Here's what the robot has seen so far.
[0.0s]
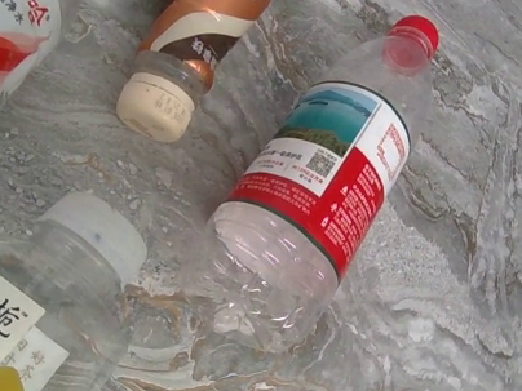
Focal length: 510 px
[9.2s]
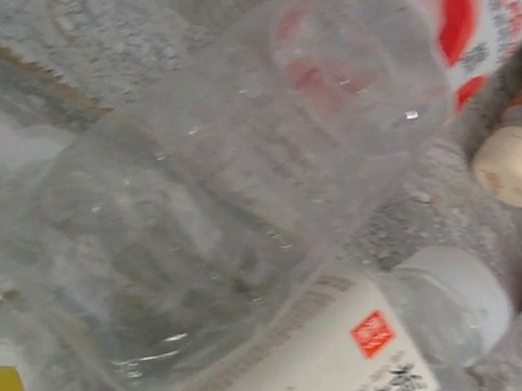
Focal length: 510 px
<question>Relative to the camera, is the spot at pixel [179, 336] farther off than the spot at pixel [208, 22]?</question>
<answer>no</answer>
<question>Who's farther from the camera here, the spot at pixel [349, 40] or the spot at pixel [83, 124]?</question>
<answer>spot at pixel [83, 124]</answer>
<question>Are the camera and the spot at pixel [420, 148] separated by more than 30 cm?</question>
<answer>no</answer>
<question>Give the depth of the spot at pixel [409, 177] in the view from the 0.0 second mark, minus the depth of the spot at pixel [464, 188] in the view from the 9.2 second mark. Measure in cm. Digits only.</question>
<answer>12.4</answer>
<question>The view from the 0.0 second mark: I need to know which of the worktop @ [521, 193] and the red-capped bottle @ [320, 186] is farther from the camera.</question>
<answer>worktop</answer>
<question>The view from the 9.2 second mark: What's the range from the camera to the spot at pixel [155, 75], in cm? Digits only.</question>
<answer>16.4</answer>
